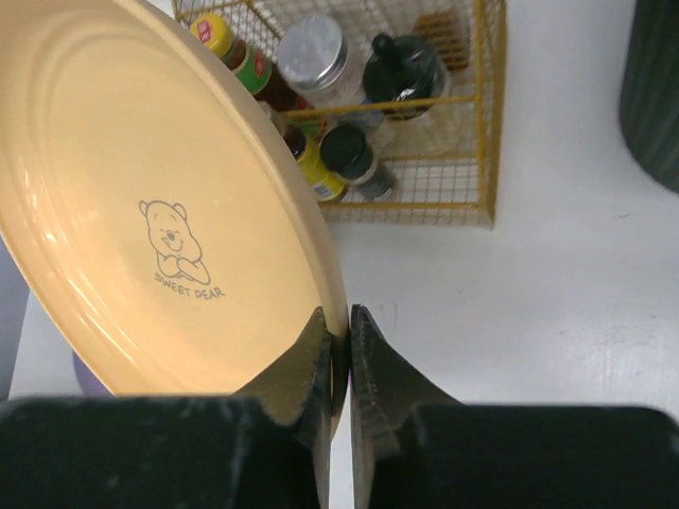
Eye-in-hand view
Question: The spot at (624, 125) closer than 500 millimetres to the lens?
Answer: yes

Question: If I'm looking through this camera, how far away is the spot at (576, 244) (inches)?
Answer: 16.7

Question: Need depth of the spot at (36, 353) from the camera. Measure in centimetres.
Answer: 70.9

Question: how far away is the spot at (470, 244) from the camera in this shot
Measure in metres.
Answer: 0.464

